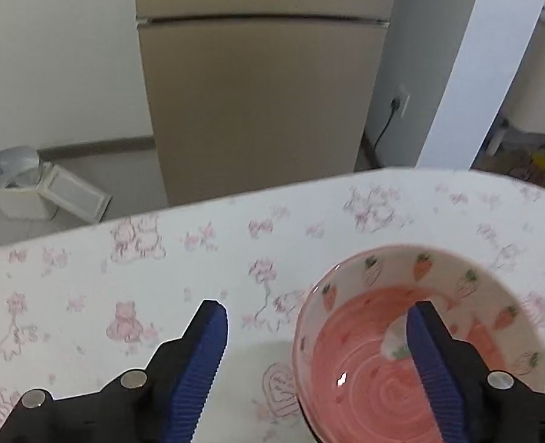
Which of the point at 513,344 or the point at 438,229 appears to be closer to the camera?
the point at 513,344

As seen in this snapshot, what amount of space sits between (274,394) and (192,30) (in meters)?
0.66

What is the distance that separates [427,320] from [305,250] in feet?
0.56

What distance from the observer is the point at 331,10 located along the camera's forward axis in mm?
633

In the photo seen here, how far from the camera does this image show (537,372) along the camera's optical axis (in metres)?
0.13

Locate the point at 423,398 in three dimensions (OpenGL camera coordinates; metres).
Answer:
(0.078, -0.095, -0.168)

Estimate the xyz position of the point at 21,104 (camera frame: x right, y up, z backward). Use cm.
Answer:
(-102.9, 45.0, -117.6)

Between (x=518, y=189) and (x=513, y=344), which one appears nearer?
(x=513, y=344)

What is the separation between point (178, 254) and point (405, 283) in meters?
0.16

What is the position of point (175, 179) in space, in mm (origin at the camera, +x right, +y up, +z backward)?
(-254, 108, -930)

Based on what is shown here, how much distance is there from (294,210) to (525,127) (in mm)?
1143

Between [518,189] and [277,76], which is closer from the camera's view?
[518,189]

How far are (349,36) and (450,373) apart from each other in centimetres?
73.9

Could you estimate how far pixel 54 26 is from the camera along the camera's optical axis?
0.98 meters

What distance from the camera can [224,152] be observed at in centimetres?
88.1

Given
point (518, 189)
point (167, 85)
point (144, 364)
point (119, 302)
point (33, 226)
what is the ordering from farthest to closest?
point (33, 226)
point (167, 85)
point (518, 189)
point (119, 302)
point (144, 364)

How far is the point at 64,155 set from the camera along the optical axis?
139.2 centimetres

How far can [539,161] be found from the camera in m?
1.58

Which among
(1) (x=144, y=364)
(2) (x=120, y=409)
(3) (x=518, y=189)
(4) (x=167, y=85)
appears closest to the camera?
(2) (x=120, y=409)

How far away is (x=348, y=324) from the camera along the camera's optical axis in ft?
0.60

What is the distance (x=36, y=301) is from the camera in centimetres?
22.2

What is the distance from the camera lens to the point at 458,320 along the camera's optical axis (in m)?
0.18

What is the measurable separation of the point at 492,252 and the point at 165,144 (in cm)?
75.1
